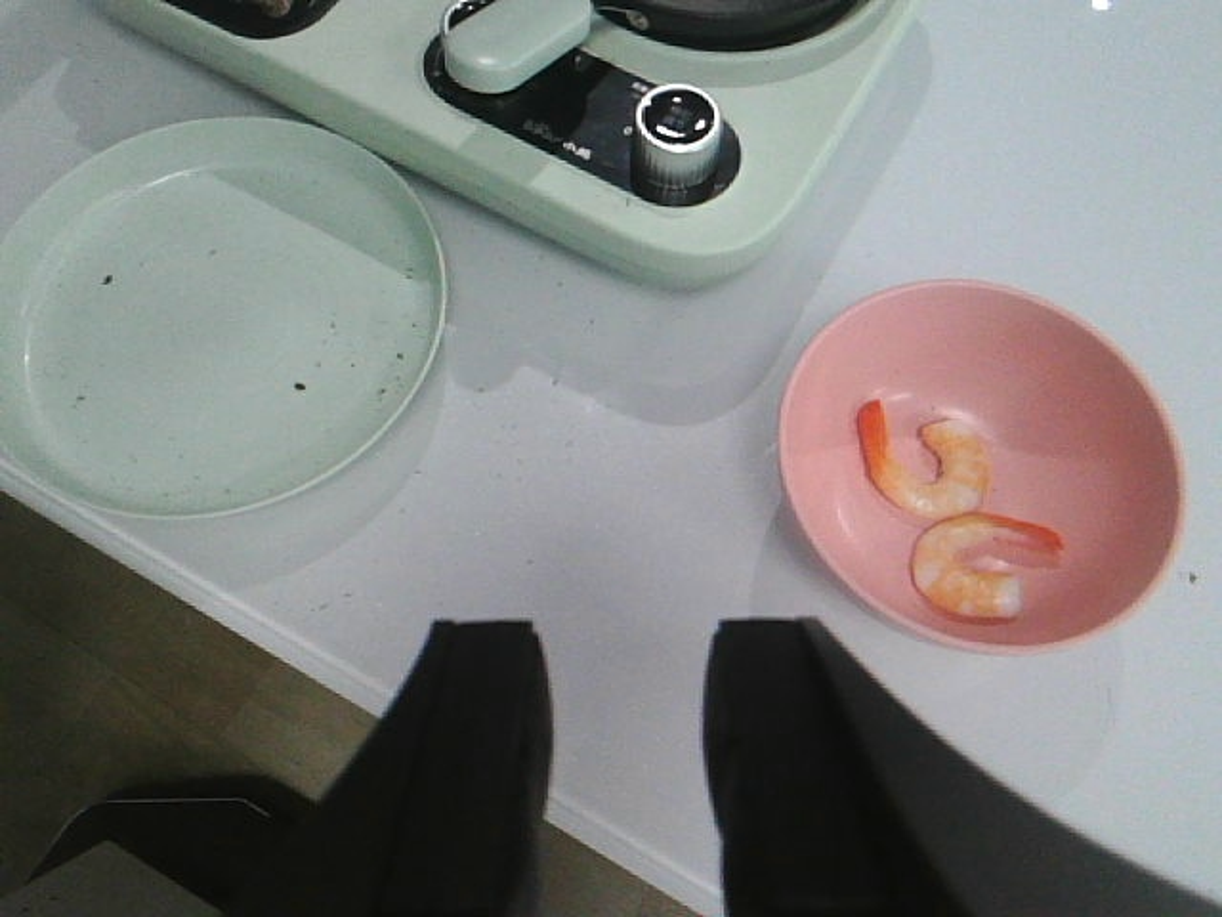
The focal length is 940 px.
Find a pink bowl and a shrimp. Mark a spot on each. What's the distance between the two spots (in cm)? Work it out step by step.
Pink bowl: pixel (1083, 453), depth: about 34.9 cm
Shrimp: pixel (948, 577), depth: about 34.4 cm
Offset across the image: about 6.9 cm
Depth offset = 34.9 - 34.4 = 0.5 cm
Straight-line distance = sqrt(offset across the image^2 + depth offset^2) = sqrt(6.9^2 + 0.5^2) = 6.9 cm
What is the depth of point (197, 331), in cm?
39.0
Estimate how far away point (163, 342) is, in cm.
38.8
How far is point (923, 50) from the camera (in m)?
0.46
